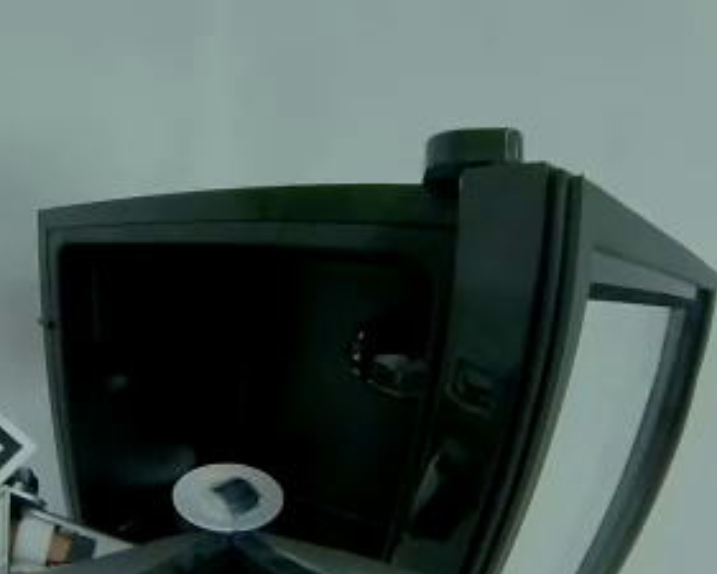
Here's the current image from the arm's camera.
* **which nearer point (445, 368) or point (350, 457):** Point (445, 368).
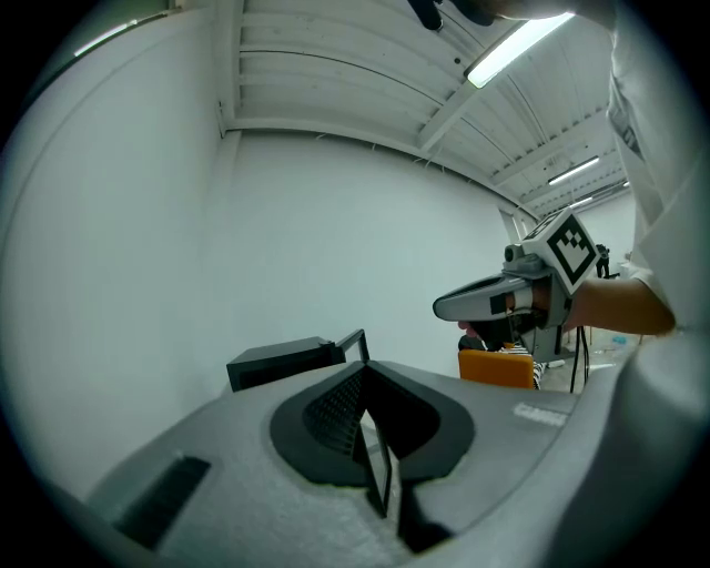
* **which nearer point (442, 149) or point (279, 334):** Point (279, 334).
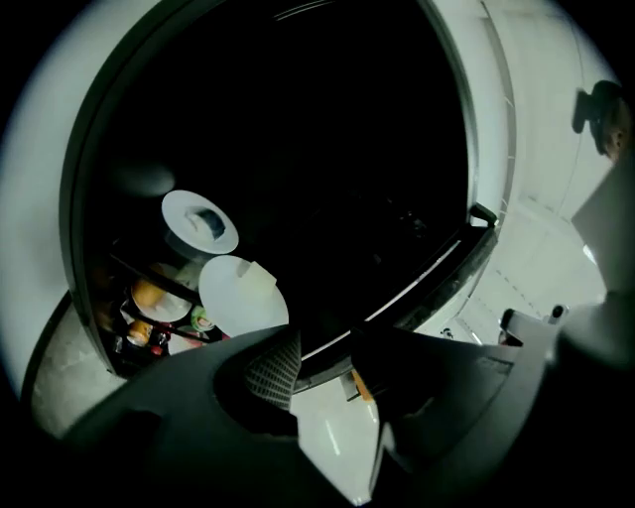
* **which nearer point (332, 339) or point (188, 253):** Point (188, 253).
